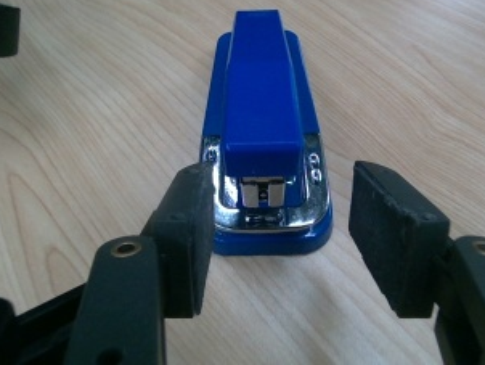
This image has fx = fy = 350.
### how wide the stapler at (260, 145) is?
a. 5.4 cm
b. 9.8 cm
a.

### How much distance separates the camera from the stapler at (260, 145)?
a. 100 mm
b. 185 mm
a.

